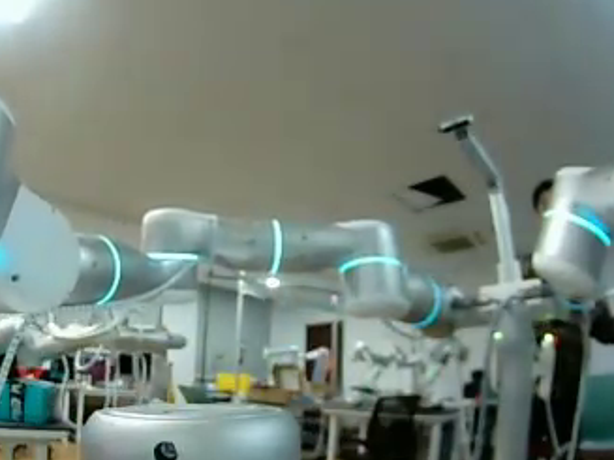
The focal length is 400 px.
Input: Estimate how far from the lens point (30, 76) is. Tell me briefly.
Output: Its depth is about 1.86 meters.
Input: When you look at this picture and think about how far things are from the camera, which would you say is nearer, point (491, 414) or point (372, 280)? Tell me briefly.
Output: The closer one is point (372, 280).
Input: Distance between point (355, 151) and point (491, 414) please
Tell me briefly.
Output: My estimate is 2.78 meters.
Input: Tell me which of point (228, 201) and point (153, 335) is more distant from the lens. Tell me briefly.
Output: Point (228, 201) is deeper.
Input: Give me the range from the camera to point (459, 209). Tell me briefly.
Output: It's roughly 3.80 meters from the lens.
Input: How far away does point (355, 151) sit from the point where this was shot? Tell me briefly.
Output: 2.98 meters or so.
Input: Judging from the image, how far is point (372, 280) from point (459, 209)? Tell me briefly.
Output: approx 3.38 meters
